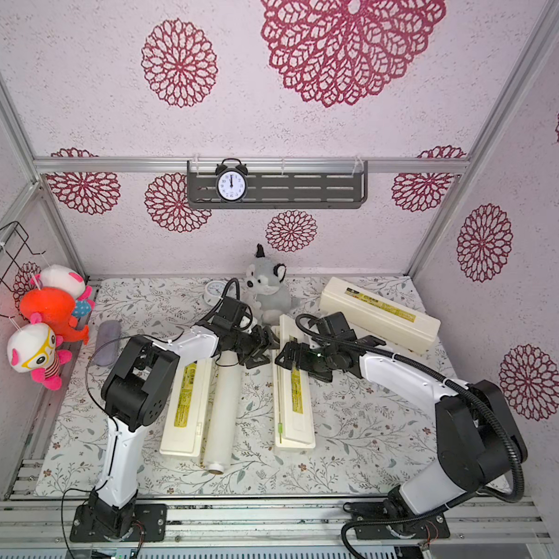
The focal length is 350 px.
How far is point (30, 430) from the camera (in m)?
0.943
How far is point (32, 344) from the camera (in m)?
0.817
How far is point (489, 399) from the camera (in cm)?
47.0
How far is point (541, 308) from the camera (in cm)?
76.6
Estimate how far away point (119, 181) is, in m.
1.006
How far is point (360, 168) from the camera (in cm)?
94.4
